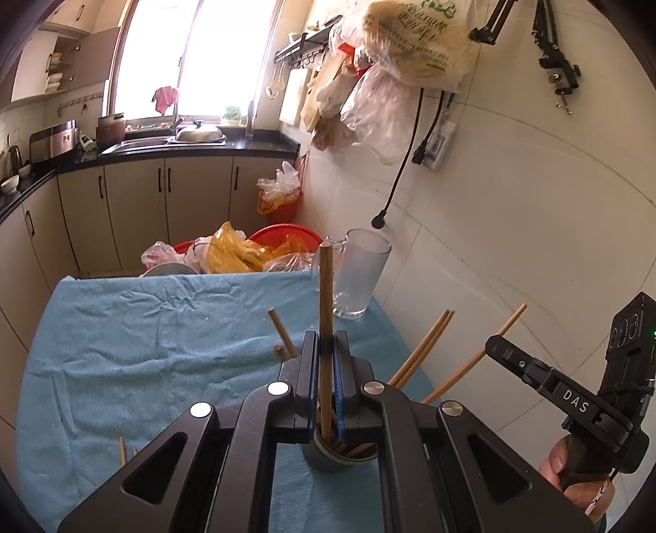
the spot at column 281, row 75 observed depth: 1226 mm
sensor-to-spot at column 340, row 194 distance: 862 mm
greater camera distance (the spot at column 510, row 227, the spot at column 348, row 78): The spot at column 348, row 78
estimated 3D distance, the spot at column 340, row 194 to the spot at column 281, row 75: 1100 mm
the spot at column 249, row 224 range from camera: 1384 mm
